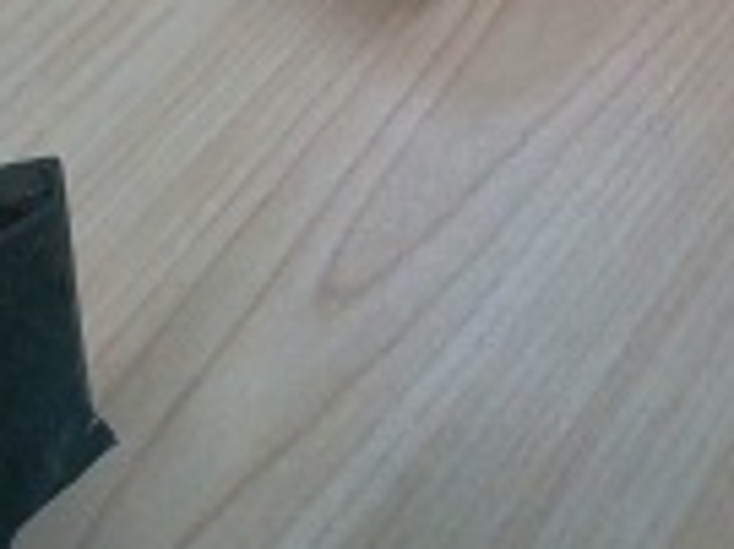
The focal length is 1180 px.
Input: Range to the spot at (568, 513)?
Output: Depth: 12.0cm.
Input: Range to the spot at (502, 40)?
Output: Depth: 15.6cm.
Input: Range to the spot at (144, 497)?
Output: Depth: 13.1cm.
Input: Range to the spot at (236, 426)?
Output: Depth: 13.4cm.
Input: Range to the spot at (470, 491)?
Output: Depth: 12.4cm.
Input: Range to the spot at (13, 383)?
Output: Depth: 8.6cm.
